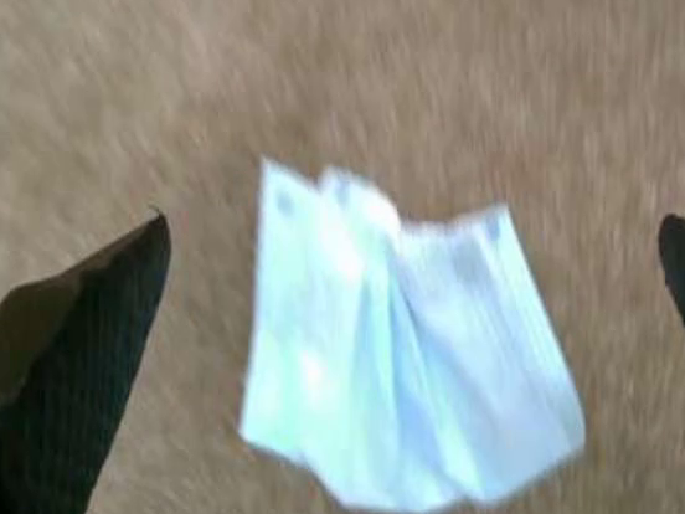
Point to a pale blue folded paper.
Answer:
(412, 347)

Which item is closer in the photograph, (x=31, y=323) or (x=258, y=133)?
(x=31, y=323)

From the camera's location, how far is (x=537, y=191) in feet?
0.850

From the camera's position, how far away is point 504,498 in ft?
0.731

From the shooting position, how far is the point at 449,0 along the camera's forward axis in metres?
0.295

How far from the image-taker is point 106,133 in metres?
0.282

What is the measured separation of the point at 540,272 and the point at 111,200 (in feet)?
0.614

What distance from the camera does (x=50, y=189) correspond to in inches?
10.79

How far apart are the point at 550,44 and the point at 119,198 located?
0.206 m

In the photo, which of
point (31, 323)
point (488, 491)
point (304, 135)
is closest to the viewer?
point (31, 323)

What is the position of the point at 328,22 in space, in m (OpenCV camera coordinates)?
(-0.007, -0.086, 0.295)

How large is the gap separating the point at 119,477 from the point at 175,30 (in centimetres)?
16.0

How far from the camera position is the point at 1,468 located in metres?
0.075

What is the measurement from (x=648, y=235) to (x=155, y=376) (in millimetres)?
208

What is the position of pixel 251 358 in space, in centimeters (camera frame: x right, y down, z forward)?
(-3.6, 2.9, 23.8)

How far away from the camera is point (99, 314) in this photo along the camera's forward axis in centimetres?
9.9

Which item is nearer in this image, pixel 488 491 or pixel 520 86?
pixel 488 491

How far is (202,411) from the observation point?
0.240 m
